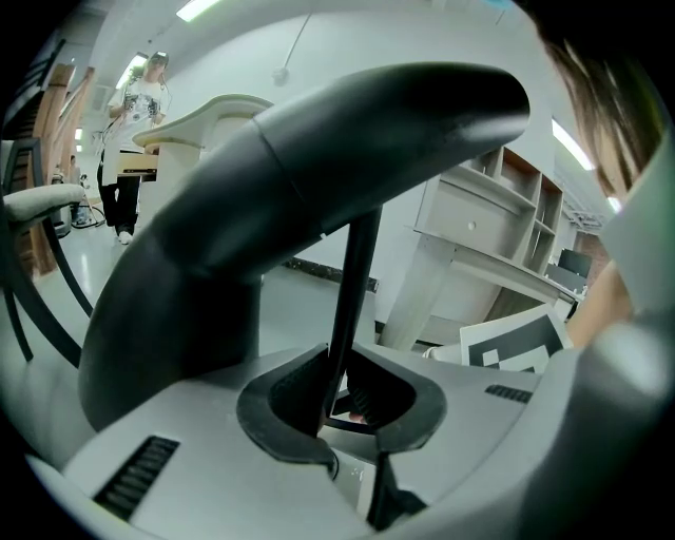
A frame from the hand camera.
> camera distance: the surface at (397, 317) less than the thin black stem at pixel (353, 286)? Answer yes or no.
No
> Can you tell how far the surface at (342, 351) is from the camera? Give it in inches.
3.5 inches
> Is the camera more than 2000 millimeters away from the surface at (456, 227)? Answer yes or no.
No
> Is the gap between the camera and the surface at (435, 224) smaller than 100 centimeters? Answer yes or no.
Yes
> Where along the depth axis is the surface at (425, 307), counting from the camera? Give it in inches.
19.1 inches
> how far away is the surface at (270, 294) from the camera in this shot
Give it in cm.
69.9 centimeters
